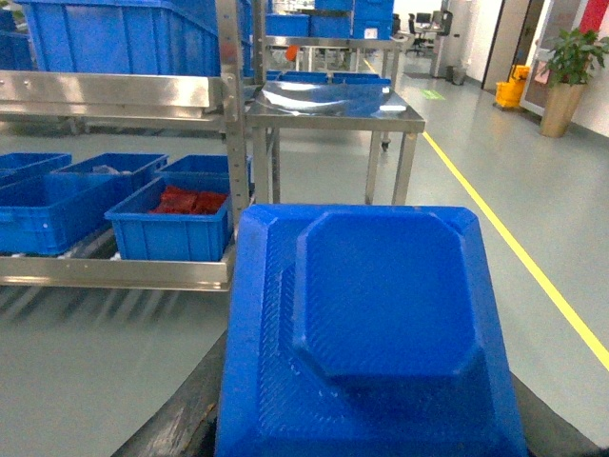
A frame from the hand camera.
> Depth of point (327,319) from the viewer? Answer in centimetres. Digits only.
6.1
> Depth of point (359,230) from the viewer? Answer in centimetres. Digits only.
6.6
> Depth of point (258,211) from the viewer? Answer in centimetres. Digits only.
7.2
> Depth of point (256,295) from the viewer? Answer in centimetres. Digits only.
6.5
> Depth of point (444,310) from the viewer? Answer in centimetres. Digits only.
6.2
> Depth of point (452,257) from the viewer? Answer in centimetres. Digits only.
6.6
